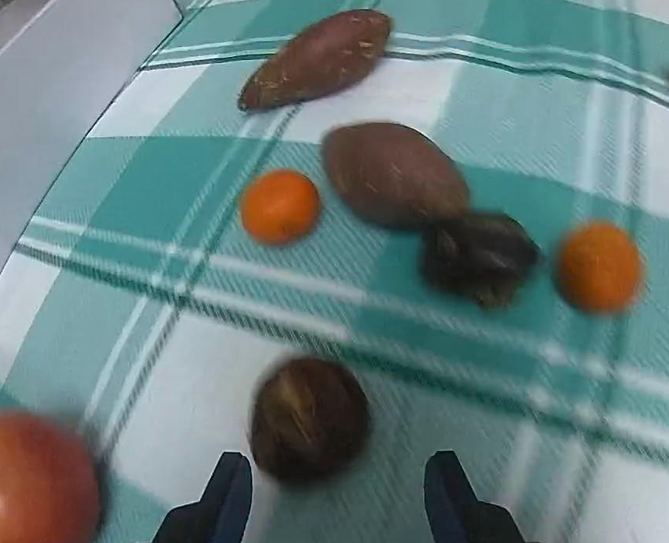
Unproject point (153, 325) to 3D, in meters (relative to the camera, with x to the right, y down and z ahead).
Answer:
(-0.080, 0.022, 0.201)

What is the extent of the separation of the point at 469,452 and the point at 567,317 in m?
0.06

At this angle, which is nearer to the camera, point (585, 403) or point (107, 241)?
point (585, 403)

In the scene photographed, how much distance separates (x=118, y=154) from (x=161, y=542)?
268mm

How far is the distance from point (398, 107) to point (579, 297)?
0.441 feet

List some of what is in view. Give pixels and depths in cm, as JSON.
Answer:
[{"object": "dark brown round fruit", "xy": [310, 418], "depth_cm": 13.5}, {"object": "wrinkled dark fruit", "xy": [480, 259], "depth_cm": 14.3}]

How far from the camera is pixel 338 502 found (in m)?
0.14

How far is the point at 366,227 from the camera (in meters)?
0.20

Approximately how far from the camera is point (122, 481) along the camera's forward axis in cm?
16.5

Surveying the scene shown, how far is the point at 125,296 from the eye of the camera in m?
0.22

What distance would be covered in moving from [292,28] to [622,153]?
0.768ft

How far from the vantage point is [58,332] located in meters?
0.22

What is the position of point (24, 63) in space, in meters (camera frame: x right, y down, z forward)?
(-0.208, -0.151, 0.257)

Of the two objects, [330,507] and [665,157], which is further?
[665,157]

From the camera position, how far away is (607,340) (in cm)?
14.3

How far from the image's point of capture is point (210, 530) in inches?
3.13

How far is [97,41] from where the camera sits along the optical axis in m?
0.31

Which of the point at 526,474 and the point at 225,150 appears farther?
the point at 225,150
